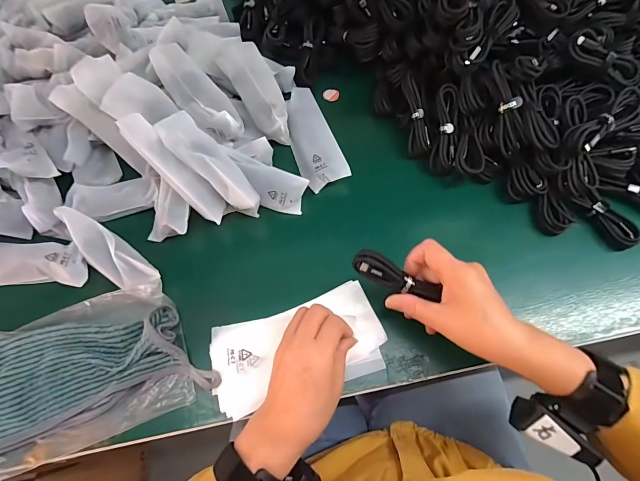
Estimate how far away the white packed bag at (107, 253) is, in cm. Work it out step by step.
Edges: (54, 208), (161, 290)
True size ≈ 15.2 cm
Size in pixels = √((161 - 54)² + (290 - 208)²) = 135 px
Focal length ≈ 340 px
Depth = focal length · true size / size in pixels = 340 · 15.2 / 135 = 38.3 cm
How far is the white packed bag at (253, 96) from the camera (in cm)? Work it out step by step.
Edges: (227, 44), (290, 143)
True size ≈ 16.0 cm
Size in pixels = √((290 - 227)² + (143 - 44)²) = 117 px
Depth = focal length · true size / size in pixels = 340 · 16.0 / 117 = 46.5 cm
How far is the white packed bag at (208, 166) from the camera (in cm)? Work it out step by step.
Edges: (160, 121), (257, 215)
True size ≈ 16.5 cm
Size in pixels = √((257 - 160)² + (215 - 121)²) = 135 px
Depth = focal length · true size / size in pixels = 340 · 16.5 / 135 = 41.6 cm
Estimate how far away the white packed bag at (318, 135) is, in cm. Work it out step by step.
Edges: (294, 87), (340, 179)
True size ≈ 14.1 cm
Size in pixels = √((340 - 294)² + (179 - 87)²) = 103 px
Depth = focal length · true size / size in pixels = 340 · 14.1 / 103 = 46.5 cm
